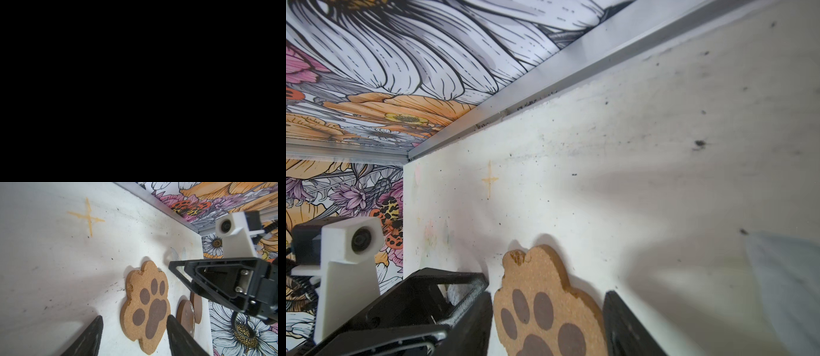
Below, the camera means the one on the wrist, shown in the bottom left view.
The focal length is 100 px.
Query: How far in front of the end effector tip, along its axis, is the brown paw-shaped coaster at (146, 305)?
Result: 4.2 centimetres
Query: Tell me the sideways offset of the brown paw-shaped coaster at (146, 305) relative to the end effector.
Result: 1.7 centimetres right
